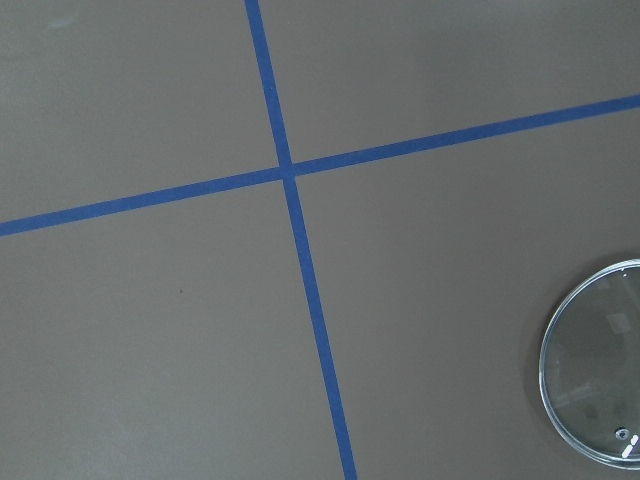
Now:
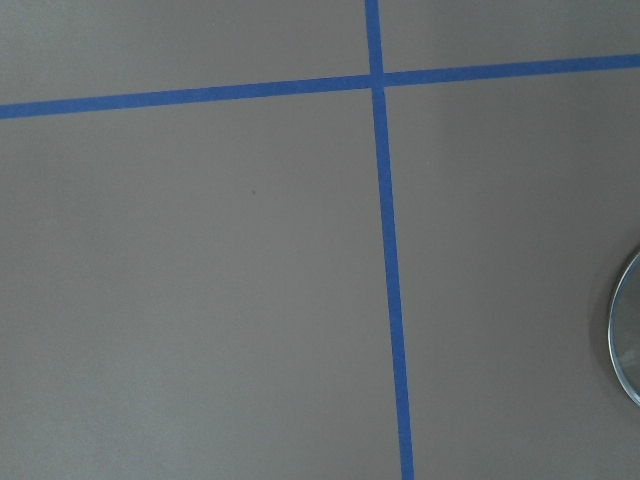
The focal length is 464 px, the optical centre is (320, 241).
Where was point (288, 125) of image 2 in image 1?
[207, 223]
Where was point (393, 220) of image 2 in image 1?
[319, 301]
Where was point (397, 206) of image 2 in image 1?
[322, 287]
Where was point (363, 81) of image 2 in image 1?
[273, 174]
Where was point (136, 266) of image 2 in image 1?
[77, 375]
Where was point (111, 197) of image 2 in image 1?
[45, 312]
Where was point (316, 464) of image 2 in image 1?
out of view
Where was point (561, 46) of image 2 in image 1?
[459, 117]
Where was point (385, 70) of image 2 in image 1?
[293, 161]
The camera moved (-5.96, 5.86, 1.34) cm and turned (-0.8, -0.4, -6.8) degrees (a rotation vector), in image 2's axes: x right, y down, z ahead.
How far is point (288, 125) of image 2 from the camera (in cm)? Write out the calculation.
Same point in image 1: (207, 223)
Lens distortion: small
Without the rotation = (207, 223) rotated by (0.8, 0.4, 6.8) degrees = (214, 204)
Disparity in y = 204 - 125 = 79 px
Pixels from centre = 204 - 241 = -37 px
Depth = (focal length · move down - pixels from centre · move ahead) / disparity = (464 · 5.86 - (-37) · 1.34) / 79 = (2719.04 - (-49.58)) / 79 = 2768.62 / 79 = 35.0 cm
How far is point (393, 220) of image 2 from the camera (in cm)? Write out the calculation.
Same point in image 1: (319, 301)
Lens distortion: small
Without the rotation = (319, 301) rotated by (0.8, 0.4, 6.8) degrees = (316, 294)
Disparity in x = 316 - 393 = -77 px
Pixels from centre = 316 - 320 = -4 px
Depth = (focal length · move right - pixels from centre · move ahead) / disparity = (464 · (-5.96) - (-4) · 1.34) / (-77) = (-2765.44 - (-5.36)) / (-77) = -2760.08 / (-77) = 35.8 cm
